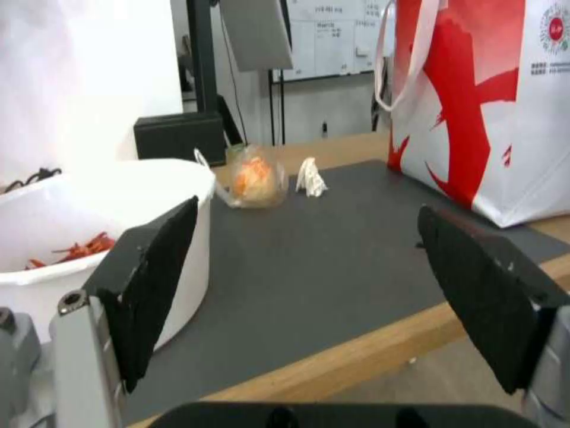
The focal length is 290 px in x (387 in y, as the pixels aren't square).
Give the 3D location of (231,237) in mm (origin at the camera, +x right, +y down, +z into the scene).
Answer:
(-76, 27, 421)

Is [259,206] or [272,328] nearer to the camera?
[272,328]

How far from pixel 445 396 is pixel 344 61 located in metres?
2.914

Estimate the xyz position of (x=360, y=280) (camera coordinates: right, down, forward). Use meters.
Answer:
(0.087, 0.057, 0.325)

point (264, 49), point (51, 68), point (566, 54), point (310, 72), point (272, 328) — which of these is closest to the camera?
point (272, 328)

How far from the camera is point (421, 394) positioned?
3.685ft

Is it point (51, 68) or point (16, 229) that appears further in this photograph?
point (51, 68)

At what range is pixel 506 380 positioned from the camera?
8.0cm

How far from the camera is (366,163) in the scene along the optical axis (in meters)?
0.669

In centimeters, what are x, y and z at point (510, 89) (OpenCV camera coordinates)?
(28.9, -11.7, 36.3)

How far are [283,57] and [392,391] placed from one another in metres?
1.557

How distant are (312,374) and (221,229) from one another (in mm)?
250

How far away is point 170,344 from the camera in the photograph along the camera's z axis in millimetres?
263

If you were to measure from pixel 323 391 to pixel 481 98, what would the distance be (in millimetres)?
352

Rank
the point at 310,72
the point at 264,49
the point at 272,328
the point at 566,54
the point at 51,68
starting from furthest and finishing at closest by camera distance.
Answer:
the point at 310,72, the point at 264,49, the point at 51,68, the point at 566,54, the point at 272,328

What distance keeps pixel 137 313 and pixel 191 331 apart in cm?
21.1

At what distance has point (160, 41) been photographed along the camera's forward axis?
2.395 ft

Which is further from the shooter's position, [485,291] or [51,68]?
[51,68]

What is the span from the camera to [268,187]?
0.482m

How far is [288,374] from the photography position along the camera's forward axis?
0.769 feet

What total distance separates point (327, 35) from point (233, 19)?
160.4 cm

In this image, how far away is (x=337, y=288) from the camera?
1.042ft

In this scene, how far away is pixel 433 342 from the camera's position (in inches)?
10.68
